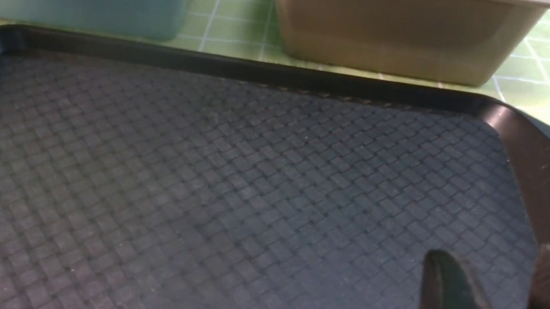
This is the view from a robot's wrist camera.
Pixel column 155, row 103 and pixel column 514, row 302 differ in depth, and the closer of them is pixel column 514, row 302.
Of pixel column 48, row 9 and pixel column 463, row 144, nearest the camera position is pixel column 463, row 144.
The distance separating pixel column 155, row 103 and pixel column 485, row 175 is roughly 8.5 inches.
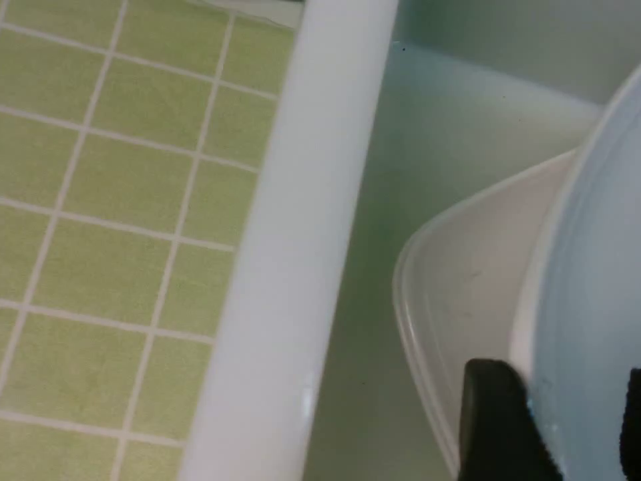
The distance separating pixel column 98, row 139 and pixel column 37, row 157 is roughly 1.0 inches.
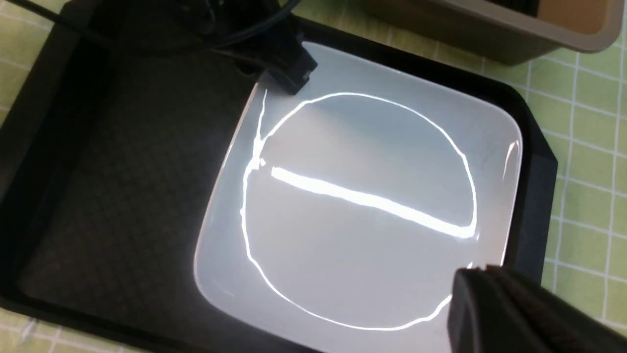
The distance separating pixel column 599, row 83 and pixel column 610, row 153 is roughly 2.9 inches.
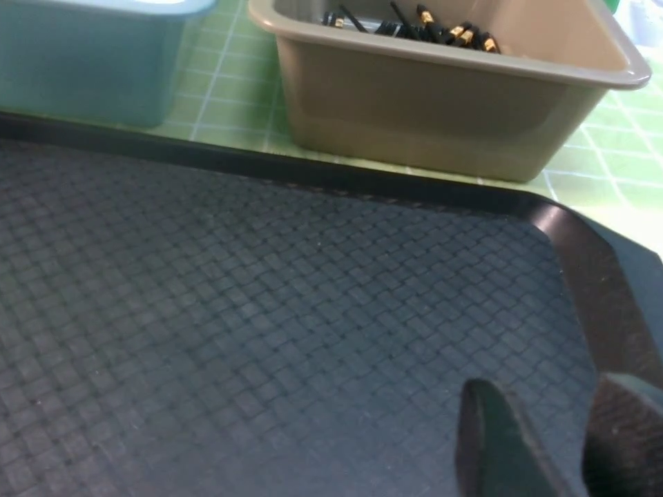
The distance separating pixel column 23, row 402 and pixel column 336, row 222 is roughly 7.1 inches.
